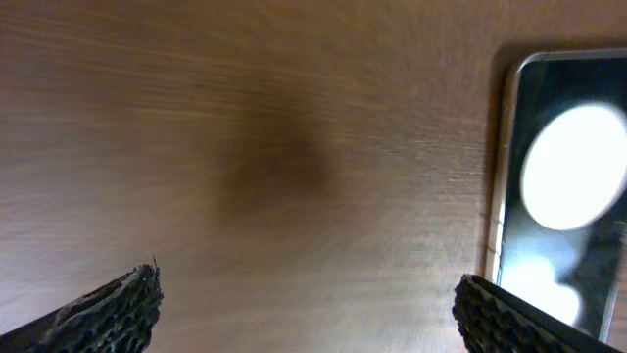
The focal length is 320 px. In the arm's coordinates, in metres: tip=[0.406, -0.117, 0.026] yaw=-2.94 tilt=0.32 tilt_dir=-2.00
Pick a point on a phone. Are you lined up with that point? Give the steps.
Phone: pixel (558, 225)
Spot straight below the gripper: (294, 242)
Gap right in the picture ≈ 0.123 m
Gap up in the picture ≈ 0.002 m
Picture right, in the arm's axes = (cos(yaw), sin(yaw)) = (cos(-2.94), sin(-2.94)) = (-0.980, -0.200)
Picture up, in the arm's axes = (-sin(yaw), cos(yaw)) = (0.200, -0.980)
Move = gap right * picture right + gap up * picture up = 0.123 * (-0.980, -0.200) + 0.002 * (0.200, -0.980) = (-0.120, -0.027) m
Target = tip + move = (0.406, -0.117) + (-0.120, -0.027) = (0.286, -0.144) m
Length of the move = sqrt((-0.120)^2 + (-0.027)^2) = 0.123 m
Lined up (within 0.02 m)? 0.123 >= 0.02, so no
